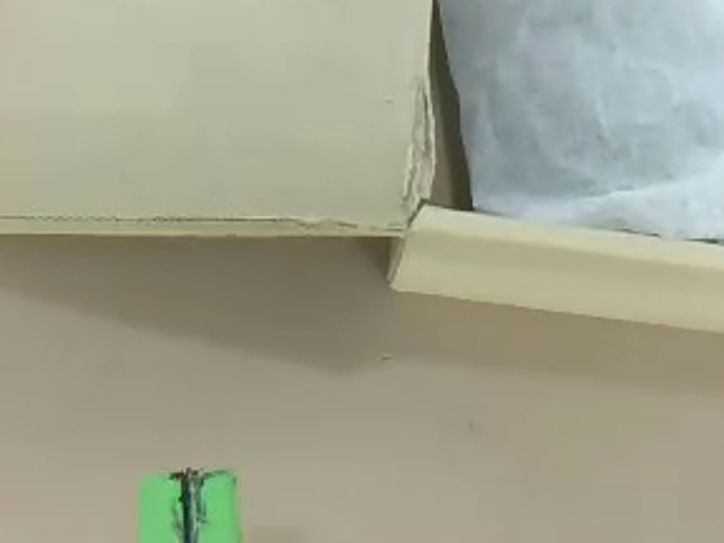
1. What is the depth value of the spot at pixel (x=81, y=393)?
31 centimeters
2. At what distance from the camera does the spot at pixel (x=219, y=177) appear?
22 centimeters
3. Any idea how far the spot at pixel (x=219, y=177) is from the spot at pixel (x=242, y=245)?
10 centimeters
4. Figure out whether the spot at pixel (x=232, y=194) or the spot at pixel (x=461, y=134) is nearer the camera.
the spot at pixel (x=232, y=194)
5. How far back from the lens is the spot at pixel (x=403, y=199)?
19 centimeters
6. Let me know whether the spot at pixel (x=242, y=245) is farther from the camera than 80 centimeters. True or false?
false
